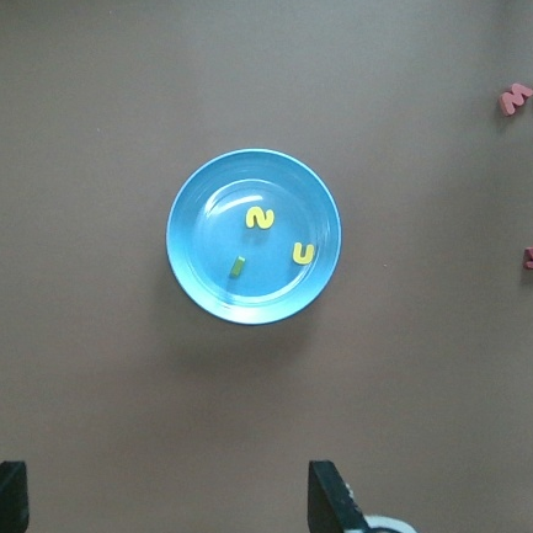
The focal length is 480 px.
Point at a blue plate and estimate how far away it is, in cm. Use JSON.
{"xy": [238, 261], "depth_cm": 55.5}
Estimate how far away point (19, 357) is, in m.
0.58
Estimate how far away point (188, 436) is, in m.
0.59
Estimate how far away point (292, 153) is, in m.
0.55
